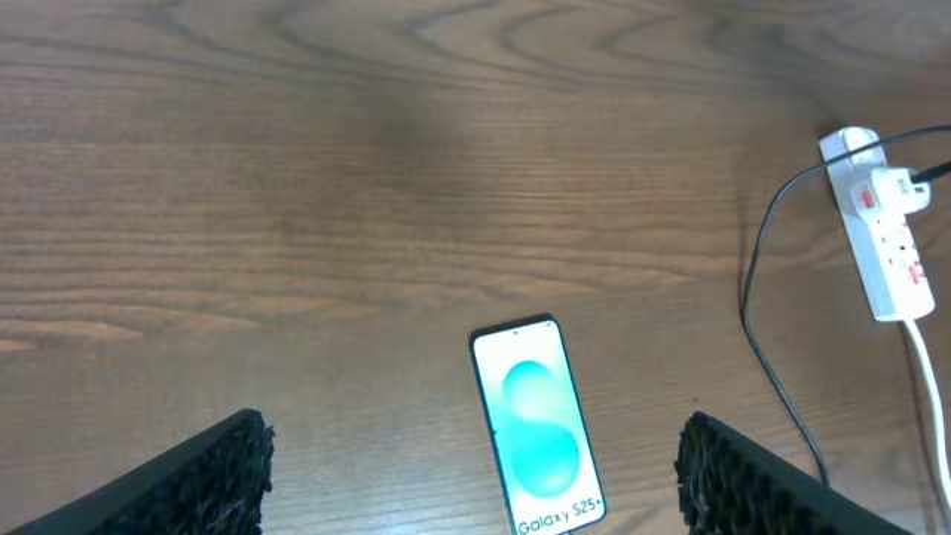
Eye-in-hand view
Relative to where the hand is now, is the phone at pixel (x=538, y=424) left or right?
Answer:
right
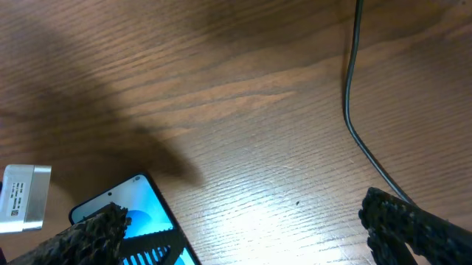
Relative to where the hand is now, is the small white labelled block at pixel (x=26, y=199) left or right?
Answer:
left
